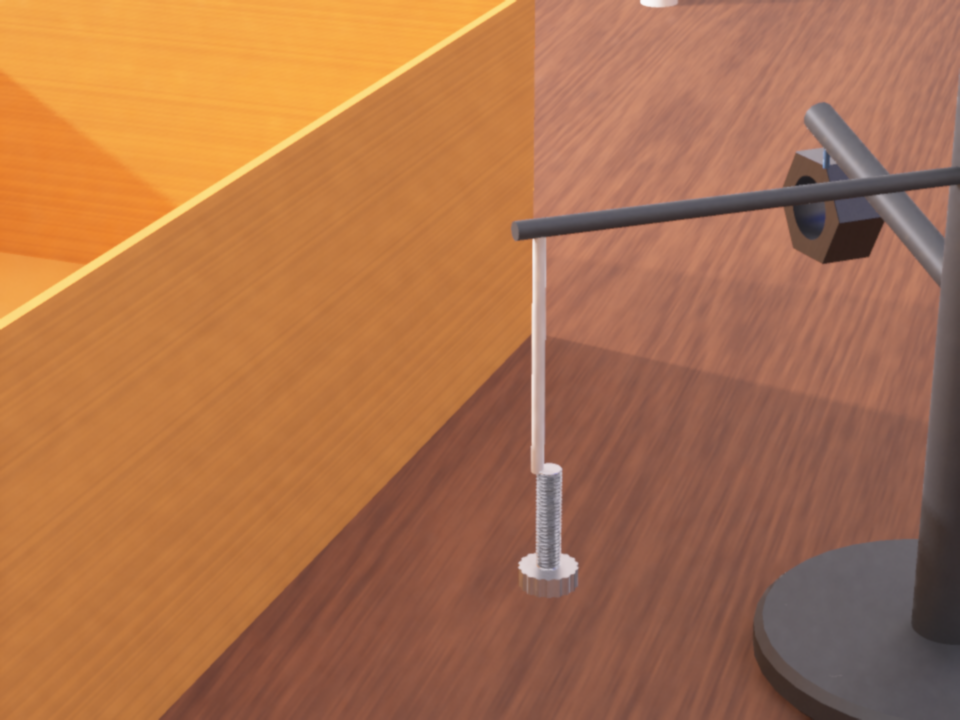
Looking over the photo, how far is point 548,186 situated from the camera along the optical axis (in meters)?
1.247

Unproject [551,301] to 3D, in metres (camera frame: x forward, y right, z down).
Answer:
(1.080, 0.036, -0.030)

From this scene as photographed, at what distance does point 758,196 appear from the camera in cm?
65.7

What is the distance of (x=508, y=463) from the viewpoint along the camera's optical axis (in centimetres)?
90.8

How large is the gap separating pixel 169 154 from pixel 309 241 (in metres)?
0.311

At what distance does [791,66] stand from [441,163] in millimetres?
643

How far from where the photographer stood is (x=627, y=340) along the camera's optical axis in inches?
40.64

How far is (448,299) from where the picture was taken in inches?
36.55

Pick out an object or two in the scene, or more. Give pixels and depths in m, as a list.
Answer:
- bolt [548,560]: 0.676 m

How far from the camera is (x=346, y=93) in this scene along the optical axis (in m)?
1.026

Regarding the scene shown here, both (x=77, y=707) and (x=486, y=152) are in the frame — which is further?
(x=486, y=152)

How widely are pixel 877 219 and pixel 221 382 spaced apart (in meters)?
0.250

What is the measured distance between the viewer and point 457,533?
2.789ft

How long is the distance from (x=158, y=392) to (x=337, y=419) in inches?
5.85

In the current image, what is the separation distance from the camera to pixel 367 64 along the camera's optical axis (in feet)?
3.335

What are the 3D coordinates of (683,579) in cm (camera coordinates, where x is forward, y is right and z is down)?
(81.5, 7.8, 8.4)

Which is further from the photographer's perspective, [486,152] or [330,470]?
[486,152]

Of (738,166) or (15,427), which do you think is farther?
(738,166)
